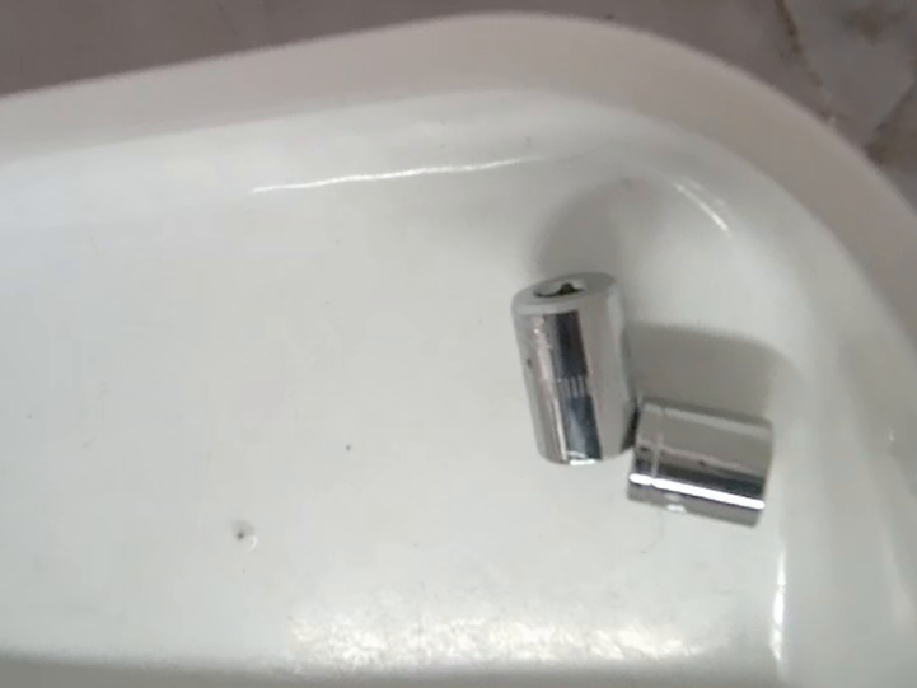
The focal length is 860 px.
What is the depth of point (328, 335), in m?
0.158
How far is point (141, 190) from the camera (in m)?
0.158
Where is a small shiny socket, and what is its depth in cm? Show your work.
Pixel: (705, 453)
Opposite edges: (634, 449), (767, 476)
Span in the image = √((767 − 634)² + (476 − 449)²) = 136 px
Physical span ≈ 2.1 cm
Distance = focal length × physical span / span in the image = 860 × 2.1 / 136 = 13.3 cm
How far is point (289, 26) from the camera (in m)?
0.147
